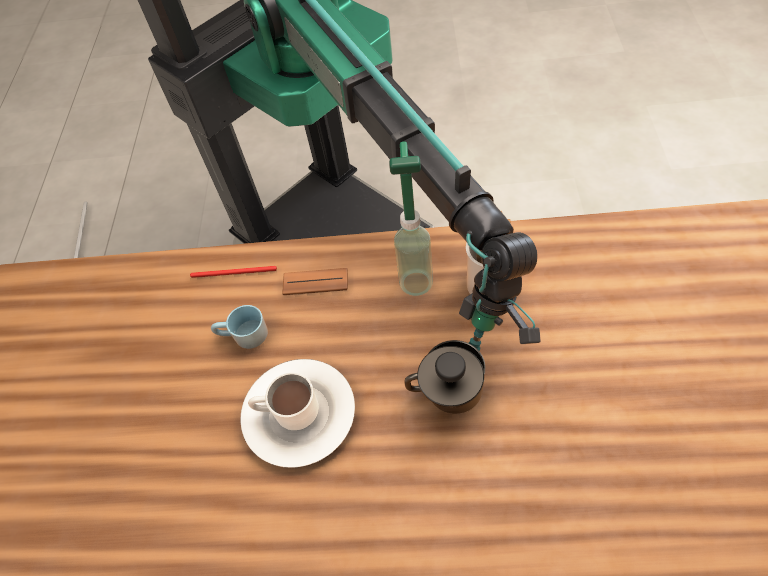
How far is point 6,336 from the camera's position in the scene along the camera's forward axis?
1275 mm

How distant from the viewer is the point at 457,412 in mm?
1084

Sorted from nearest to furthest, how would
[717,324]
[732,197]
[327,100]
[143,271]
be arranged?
[717,324], [143,271], [327,100], [732,197]

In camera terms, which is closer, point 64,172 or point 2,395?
point 2,395

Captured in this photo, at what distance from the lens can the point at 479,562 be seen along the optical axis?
0.957 meters

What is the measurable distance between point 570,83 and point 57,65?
7.844 feet

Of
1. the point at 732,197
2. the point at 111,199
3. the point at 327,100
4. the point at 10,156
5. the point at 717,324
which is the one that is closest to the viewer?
the point at 717,324

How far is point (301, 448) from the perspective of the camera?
42.05 inches

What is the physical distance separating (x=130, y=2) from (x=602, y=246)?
10.011ft

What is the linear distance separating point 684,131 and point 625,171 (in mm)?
318

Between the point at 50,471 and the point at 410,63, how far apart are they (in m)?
2.270

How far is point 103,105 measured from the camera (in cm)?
286.6

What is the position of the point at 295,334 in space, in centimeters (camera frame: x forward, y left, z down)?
(121.3, 16.8, 8.8)

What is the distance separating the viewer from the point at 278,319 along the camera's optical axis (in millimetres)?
1235

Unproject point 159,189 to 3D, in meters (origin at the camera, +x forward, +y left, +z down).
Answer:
(2.532, 0.889, -0.390)

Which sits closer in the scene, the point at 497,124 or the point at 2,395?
the point at 2,395

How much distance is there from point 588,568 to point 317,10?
1060mm

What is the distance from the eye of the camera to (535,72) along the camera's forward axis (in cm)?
271.1

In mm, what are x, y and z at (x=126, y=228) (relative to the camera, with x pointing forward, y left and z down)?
(2431, 979, -226)

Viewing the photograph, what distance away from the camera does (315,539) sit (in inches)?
39.31

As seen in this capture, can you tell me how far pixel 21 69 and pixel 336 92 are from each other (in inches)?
102.42

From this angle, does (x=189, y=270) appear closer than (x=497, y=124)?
Yes

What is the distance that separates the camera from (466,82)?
2.717 meters
